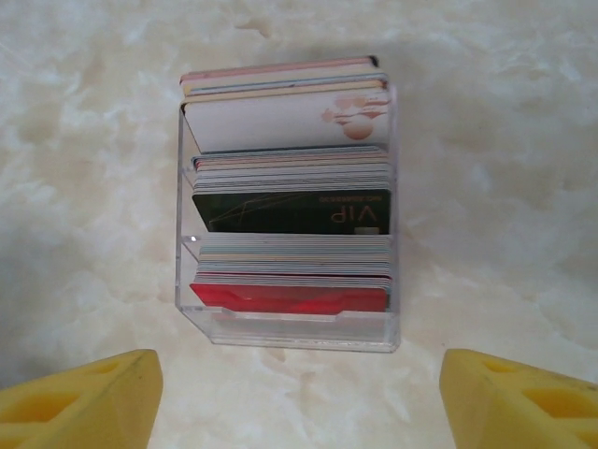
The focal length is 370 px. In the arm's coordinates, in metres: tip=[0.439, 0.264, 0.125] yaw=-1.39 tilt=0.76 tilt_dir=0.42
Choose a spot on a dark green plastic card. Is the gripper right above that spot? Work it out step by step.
Dark green plastic card: pixel (290, 213)
Going straight down, the gripper lands at: (344, 349)
Error right in the picture ≈ -0.016 m
Error up in the picture ≈ 0.059 m
Picture right, in the arm's axes = (cos(yaw), sin(yaw)) = (cos(-1.39), sin(-1.39)) = (0.180, -0.984)
Picture up, in the arm's axes = (-sin(yaw), cos(yaw)) = (0.984, 0.180)
Move = error right * picture right + error up * picture up = -0.016 * (0.180, -0.984) + 0.059 * (0.984, 0.180) = (0.055, 0.026) m
Goal = tip + move = (0.439, 0.264) + (0.055, 0.026) = (0.494, 0.290) m
Distance to move = sqrt(0.055^2 + 0.026^2) = 0.061 m
Lined up (within 0.02 m)? 0.061 >= 0.02, so no
